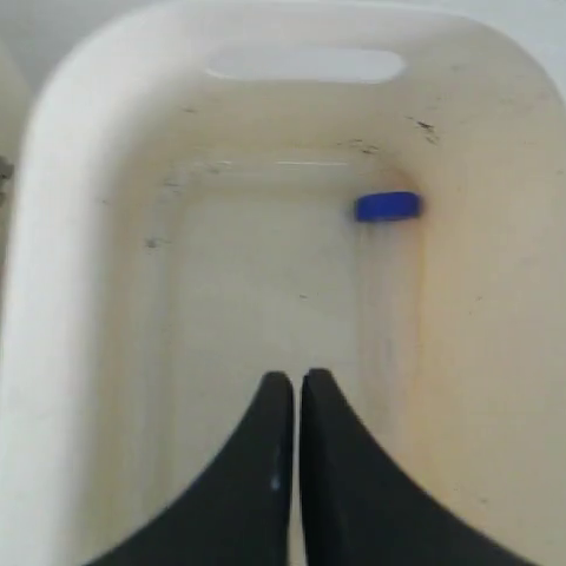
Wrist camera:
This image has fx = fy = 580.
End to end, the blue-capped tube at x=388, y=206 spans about 138 mm.
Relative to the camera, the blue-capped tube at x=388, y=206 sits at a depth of 307 mm.
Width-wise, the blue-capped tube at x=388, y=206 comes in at 33 mm.
